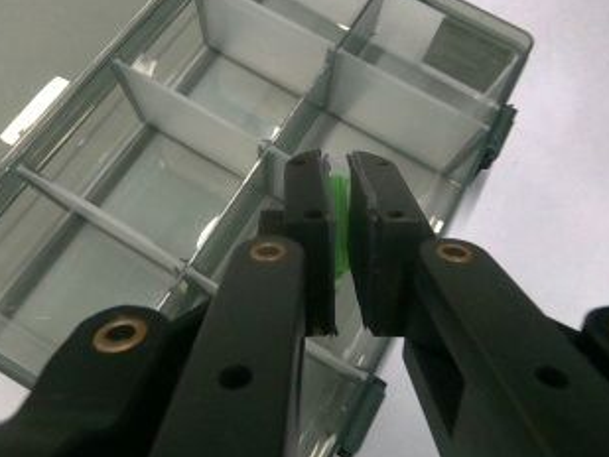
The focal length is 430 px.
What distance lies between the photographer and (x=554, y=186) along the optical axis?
0.641 ft

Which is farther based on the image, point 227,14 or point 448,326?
point 227,14

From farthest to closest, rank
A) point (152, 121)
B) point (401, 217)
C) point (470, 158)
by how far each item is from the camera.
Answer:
point (152, 121), point (470, 158), point (401, 217)

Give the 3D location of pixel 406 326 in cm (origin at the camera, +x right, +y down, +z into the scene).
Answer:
(2.2, 2.1, 9.1)

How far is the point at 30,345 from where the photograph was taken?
0.16 m

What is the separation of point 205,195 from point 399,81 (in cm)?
8.9

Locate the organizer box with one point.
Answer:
(219, 119)

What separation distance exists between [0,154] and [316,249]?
0.14 meters

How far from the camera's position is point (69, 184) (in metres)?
0.17

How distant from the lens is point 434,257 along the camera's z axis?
7.8 centimetres

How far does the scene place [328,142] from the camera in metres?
0.19

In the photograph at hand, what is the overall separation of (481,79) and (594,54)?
0.276 ft

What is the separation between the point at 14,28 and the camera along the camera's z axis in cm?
19.4

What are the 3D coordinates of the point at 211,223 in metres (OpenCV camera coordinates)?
(-0.038, -0.002, 0.175)

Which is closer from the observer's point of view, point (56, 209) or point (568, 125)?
point (56, 209)

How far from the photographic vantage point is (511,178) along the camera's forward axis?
0.20 meters

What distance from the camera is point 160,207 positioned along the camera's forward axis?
175 mm

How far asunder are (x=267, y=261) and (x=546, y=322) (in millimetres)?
46
